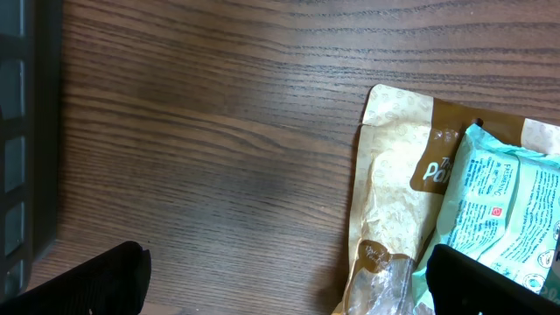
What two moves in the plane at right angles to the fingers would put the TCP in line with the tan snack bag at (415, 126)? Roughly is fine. 9 centimetres right; 1 centimetre up
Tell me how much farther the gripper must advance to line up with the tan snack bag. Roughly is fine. roughly 11 centimetres
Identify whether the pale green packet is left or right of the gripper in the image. right
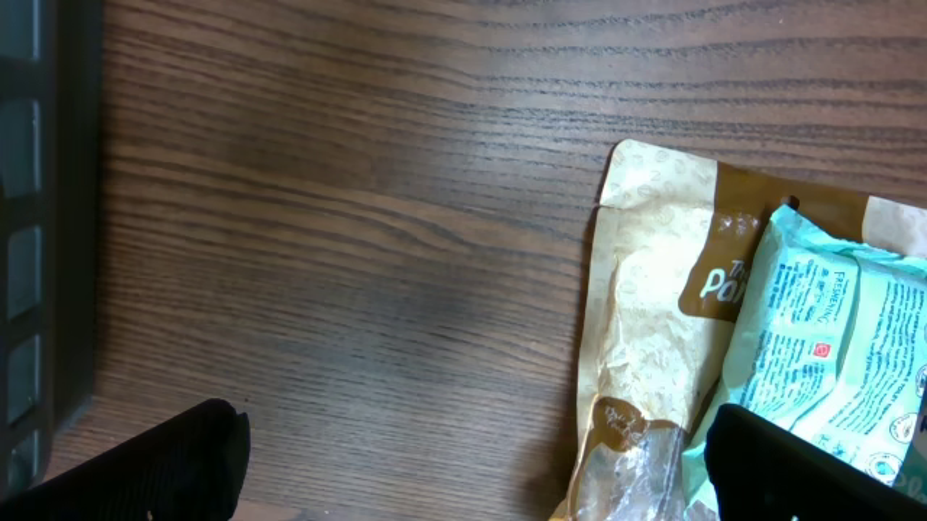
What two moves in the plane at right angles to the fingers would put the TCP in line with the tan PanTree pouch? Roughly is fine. 9 centimetres right; 1 centimetre up
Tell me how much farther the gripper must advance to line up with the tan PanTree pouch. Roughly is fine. roughly 11 centimetres
